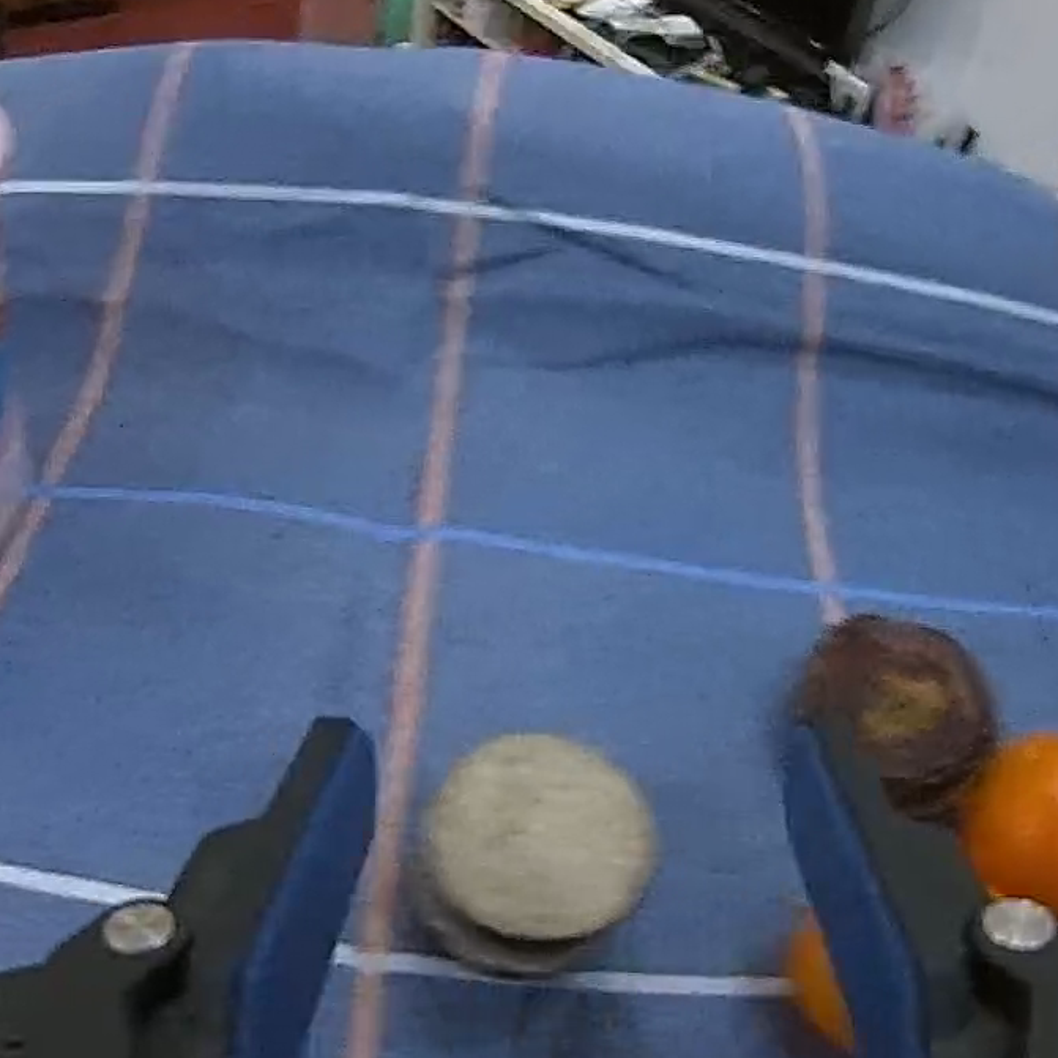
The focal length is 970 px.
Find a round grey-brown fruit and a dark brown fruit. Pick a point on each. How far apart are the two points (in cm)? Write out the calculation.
Round grey-brown fruit: pixel (538, 855), depth: about 12.9 cm
Dark brown fruit: pixel (896, 700), depth: about 17.0 cm
Gap across the image: about 6.6 cm
Depth gap = 17.0 - 12.9 = 4.1 cm
Straight-line distance = sqrt(gap across the image^2 + depth gap^2) = sqrt(6.6^2 + 4.1^2) = 7.8 cm
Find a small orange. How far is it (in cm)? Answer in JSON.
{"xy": [1046, 820], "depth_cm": 15.0}
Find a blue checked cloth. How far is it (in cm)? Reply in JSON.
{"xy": [603, 398], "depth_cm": 23.5}
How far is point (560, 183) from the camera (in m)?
0.240
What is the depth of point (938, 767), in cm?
16.2
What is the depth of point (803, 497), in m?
0.232
